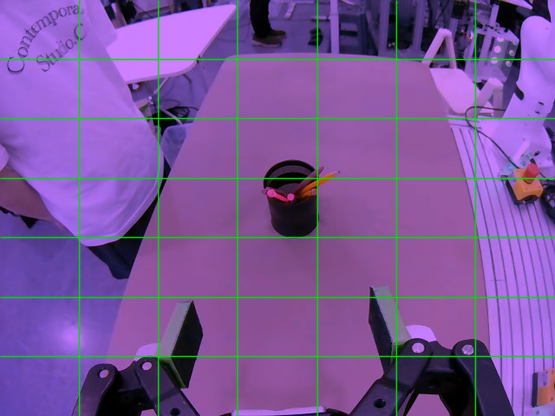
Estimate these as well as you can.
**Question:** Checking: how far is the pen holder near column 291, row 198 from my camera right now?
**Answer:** About 43.4 cm

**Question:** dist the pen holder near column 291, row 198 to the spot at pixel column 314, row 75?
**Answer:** About 49.0 cm

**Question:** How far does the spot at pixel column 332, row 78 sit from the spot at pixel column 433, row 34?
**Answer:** About 244.0 cm

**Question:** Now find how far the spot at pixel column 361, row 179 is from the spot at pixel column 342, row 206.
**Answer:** About 7.3 cm

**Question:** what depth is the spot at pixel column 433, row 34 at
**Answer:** About 235.0 cm

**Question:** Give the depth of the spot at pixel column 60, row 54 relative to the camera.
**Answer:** About 41.8 cm

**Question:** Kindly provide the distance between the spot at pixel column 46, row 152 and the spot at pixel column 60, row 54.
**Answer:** About 18.6 cm

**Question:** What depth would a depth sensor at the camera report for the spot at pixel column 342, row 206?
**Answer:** About 54.7 cm

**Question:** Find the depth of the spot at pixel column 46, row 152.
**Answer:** About 47.0 cm

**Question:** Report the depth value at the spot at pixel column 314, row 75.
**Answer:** About 77.5 cm

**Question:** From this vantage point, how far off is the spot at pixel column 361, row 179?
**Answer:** About 57.5 cm

